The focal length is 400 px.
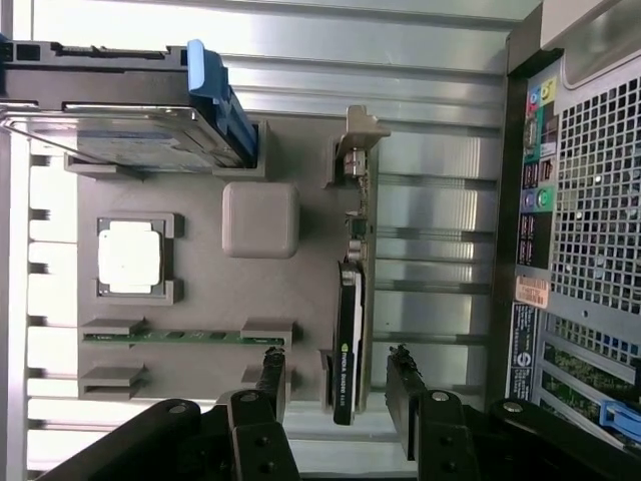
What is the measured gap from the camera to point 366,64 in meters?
0.290

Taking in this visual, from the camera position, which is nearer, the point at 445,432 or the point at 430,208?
the point at 445,432

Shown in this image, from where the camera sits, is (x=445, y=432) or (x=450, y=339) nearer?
(x=445, y=432)

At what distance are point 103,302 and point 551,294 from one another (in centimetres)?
29.6

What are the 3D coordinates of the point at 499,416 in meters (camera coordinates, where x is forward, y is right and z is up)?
(0.095, 0.044, -0.042)

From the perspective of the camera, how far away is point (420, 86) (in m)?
0.292

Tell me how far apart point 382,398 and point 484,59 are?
267mm

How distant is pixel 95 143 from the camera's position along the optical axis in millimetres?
189

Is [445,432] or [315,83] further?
[315,83]

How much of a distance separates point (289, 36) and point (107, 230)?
0.626ft

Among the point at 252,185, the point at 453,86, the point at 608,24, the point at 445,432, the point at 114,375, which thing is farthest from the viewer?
the point at 453,86

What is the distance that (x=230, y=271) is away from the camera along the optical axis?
11.36 inches

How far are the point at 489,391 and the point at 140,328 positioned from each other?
26.0 centimetres

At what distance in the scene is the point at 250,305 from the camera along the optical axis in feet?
0.954

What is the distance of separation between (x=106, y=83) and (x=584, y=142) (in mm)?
239

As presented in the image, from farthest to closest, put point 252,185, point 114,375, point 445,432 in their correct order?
1. point 114,375
2. point 252,185
3. point 445,432

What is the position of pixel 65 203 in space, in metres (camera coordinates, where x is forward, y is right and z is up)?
(0.289, -0.188, 0.031)

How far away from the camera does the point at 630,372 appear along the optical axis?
182 millimetres

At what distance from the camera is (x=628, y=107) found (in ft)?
0.617

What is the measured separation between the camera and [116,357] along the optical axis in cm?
28.6

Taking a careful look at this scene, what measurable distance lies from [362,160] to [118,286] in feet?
0.620

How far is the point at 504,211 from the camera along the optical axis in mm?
280

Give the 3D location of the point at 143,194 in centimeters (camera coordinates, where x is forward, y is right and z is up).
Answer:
(28.3, -12.7, 3.6)
